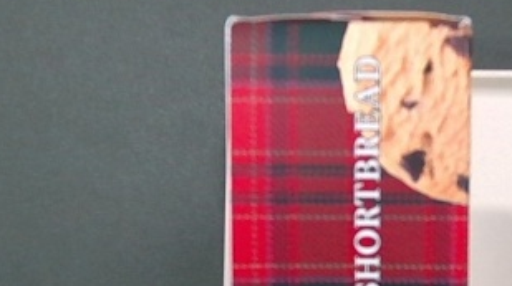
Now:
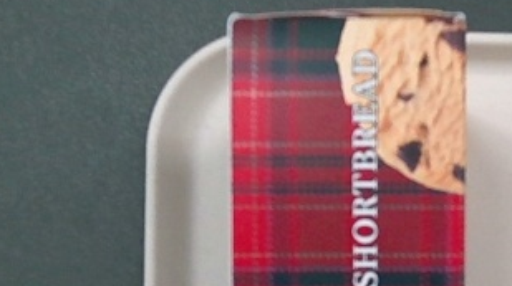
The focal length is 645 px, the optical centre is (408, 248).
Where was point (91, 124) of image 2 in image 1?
[190, 137]
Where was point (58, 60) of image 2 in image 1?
[170, 95]
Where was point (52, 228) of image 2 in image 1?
[164, 206]
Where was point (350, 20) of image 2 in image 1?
moved
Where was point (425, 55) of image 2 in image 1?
moved
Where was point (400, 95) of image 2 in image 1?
moved
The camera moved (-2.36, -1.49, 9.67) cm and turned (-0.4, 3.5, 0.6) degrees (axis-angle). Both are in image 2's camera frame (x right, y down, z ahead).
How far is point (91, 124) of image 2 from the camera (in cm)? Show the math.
In image 1: (190, 137)
Lens distortion: small
With the camera's turn undone = (190, 137) rotated by (0.4, -3.5, -0.6) degrees = (144, 132)
Shift in x = 144 − 91 = 53 px
Pixels from centre = 144 − 408 = -264 px
Depth = (focal length × move right − pixels from centre × move ahead) ÷ shift = (645 × (-2.36) − (-264) × 9.67) ÷ 53 = (-1522.2 − (-2552.88)) ÷ 53 = 1030.68 ÷ 53 = 19.4 cm
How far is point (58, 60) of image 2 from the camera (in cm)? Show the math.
In image 1: (170, 95)
Lens distortion: small
With the camera's turn undone = (170, 95) rotated by (0.4, -3.5, -0.6) degrees = (122, 89)
Shift in x = 122 − 58 = 64 px
Pixels from centre = 122 − 408 = -286 px
Depth = (focal length × move right − pixels from centre × move ahead) ÷ shift = (645 × (-2.36) − (-286) × 9.67) ÷ 64 = (-1522.2 − (-2765.62)) ÷ 64 = 1243.42 ÷ 64 = 19.4 cm
